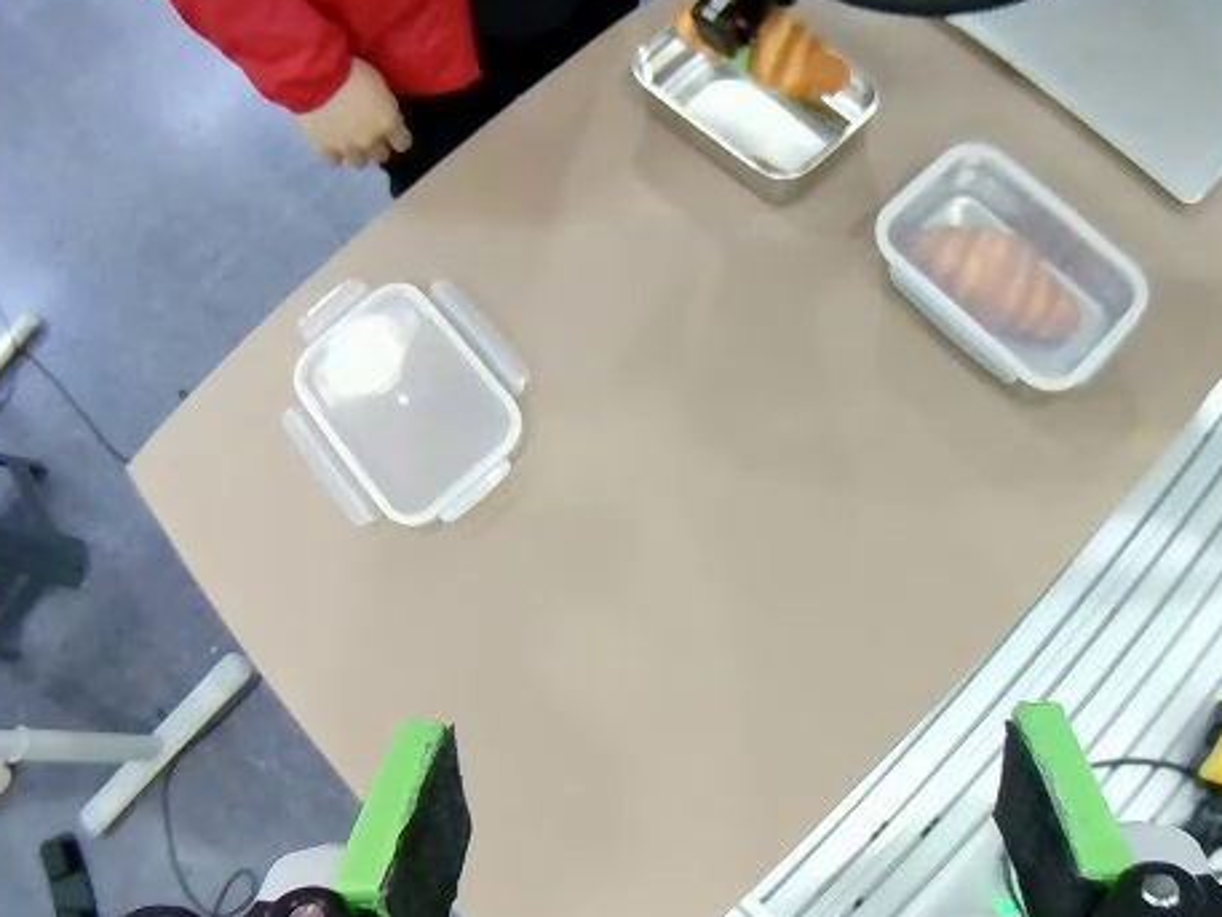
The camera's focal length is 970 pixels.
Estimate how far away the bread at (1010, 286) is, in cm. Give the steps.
Physical span ≈ 12.9 cm
Endpoints: (943, 227), (1065, 336)
Span in the image = √((1065 − 943)² + (336 − 227)²) = 164 px
Distance from the camera = focal length × physical span ÷ span in the image = 970 × 12.9 ÷ 164 = 76.3 cm
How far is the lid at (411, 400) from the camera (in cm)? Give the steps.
Physical span ≈ 13.5 cm
Endpoints: (341, 458), (473, 350)
Span in the image = √((473 − 341)² + (458 − 350)²) = 171 px
Distance from the camera = focal length × physical span ÷ span in the image = 970 × 13.5 ÷ 171 = 76.6 cm
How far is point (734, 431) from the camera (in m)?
0.714
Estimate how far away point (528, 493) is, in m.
0.707
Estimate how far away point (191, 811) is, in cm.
150.9
